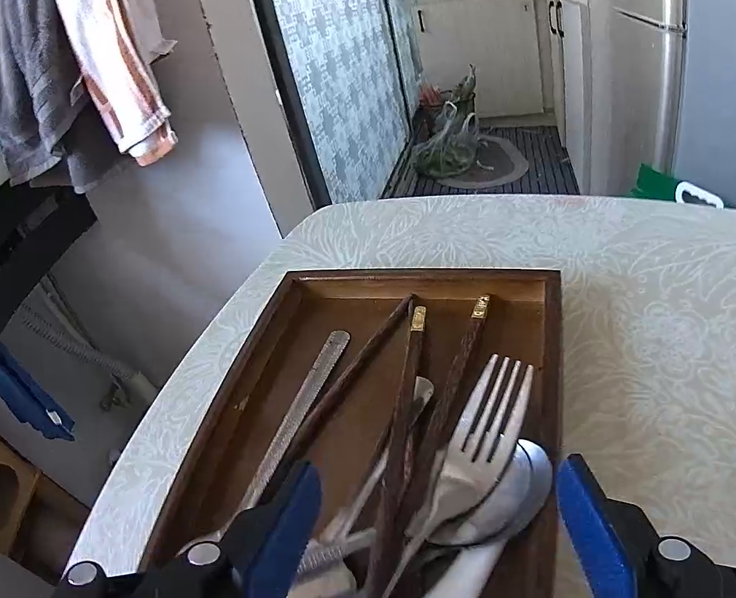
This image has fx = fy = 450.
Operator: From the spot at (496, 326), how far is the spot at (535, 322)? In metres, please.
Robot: 0.022 m
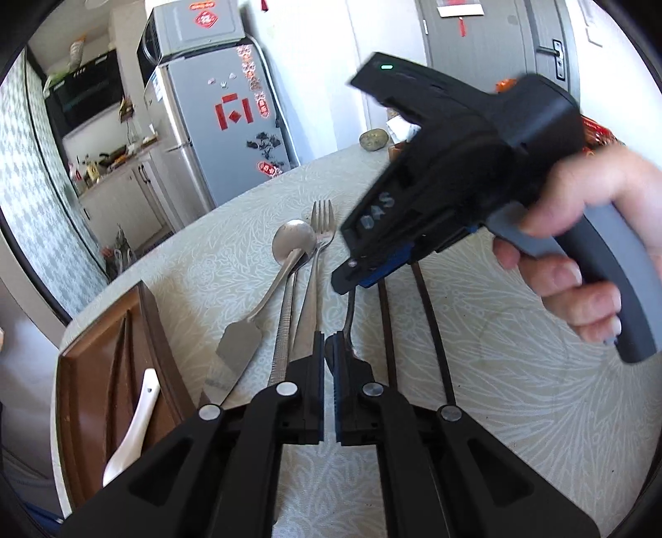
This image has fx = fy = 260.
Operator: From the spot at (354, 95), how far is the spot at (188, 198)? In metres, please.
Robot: 0.766 m
